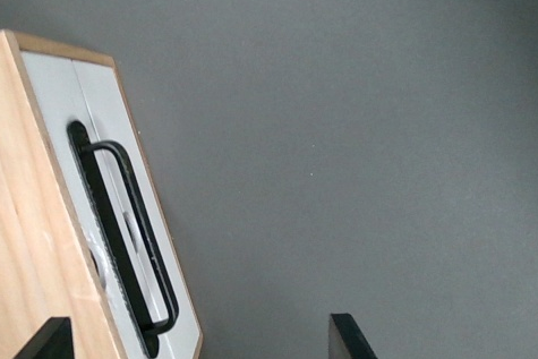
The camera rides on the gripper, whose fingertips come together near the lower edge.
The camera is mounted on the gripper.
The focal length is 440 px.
Query: I want to know the distance between the gripper fingertips and the black handle at column 84, row 150.
Result: 21.9 cm
